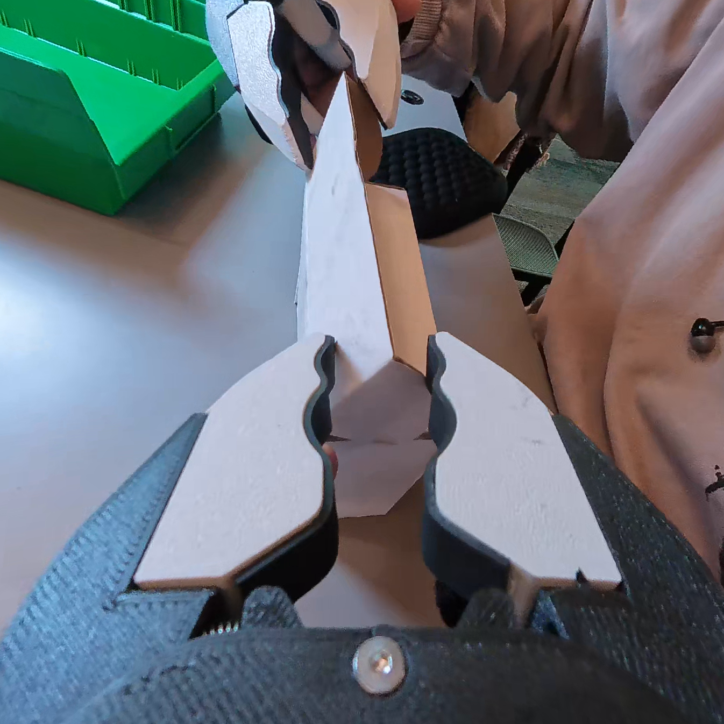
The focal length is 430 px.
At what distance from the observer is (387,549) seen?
0.235 metres

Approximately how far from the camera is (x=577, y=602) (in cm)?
5.8

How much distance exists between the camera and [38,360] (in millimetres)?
251

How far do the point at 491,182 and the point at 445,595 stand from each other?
393 millimetres

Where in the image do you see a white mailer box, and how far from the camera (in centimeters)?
[341, 277], 15.2 centimeters

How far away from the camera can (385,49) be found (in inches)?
7.65

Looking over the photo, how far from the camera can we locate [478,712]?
4.5 cm

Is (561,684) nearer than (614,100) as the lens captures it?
Yes

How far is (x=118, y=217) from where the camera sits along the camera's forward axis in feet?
1.066

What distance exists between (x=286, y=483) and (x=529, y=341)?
1.045 feet

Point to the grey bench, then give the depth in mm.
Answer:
(34, 355), 252 mm

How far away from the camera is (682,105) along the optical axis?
0.312 metres

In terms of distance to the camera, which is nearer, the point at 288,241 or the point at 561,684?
the point at 561,684

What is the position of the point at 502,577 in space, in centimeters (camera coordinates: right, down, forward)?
(2.1, 3.2, 6.3)

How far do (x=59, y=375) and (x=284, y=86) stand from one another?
0.195 metres

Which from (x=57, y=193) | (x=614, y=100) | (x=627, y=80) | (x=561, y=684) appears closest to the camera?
(x=561, y=684)

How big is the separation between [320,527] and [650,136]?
0.404m

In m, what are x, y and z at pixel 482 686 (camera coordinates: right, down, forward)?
(0.014, 0.036, 0.047)

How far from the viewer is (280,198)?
38.0cm
